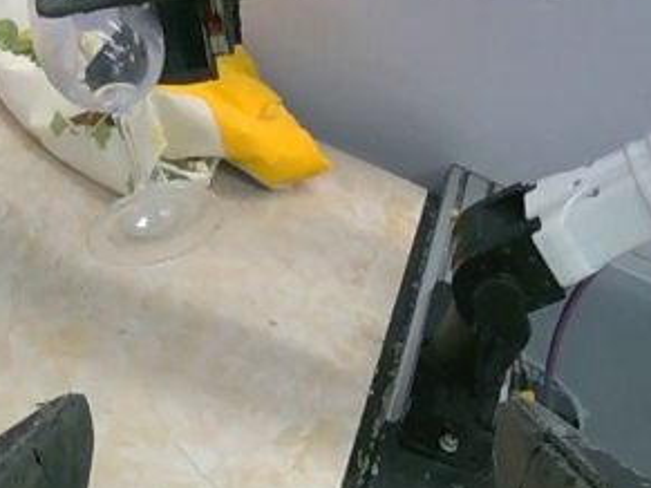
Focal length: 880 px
How far is pixel [23, 101] from where the picture was taken (centimetres)? Answer in JSON.
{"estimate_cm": 72.5}
Does pixel [307, 61] or pixel [372, 354] sit farther from the camera? Answer in JSON.
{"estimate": "pixel [307, 61]"}
distance camera pixel [155, 401]
Use centimetres. Answer in JSON.
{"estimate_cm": 56.1}
please estimate depth for pixel [643, 209]
Use centimetres. Answer in JSON.
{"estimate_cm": 54.7}
Depth to pixel [262, 354], please. Use centimetres. Answer in JSON.
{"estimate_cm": 62.9}
